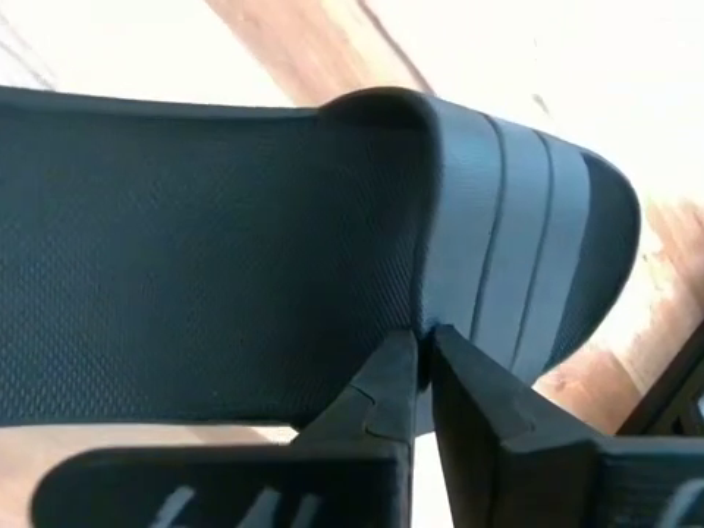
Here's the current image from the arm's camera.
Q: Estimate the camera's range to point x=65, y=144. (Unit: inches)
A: ~5.2 in.
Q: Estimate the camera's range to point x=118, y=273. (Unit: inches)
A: ~5.3 in.
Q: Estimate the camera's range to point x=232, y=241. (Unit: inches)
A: ~5.6 in.
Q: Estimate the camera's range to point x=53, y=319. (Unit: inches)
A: ~5.1 in.
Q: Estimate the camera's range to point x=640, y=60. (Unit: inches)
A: ~8.1 in.
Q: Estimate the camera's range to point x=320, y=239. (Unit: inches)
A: ~5.5 in.
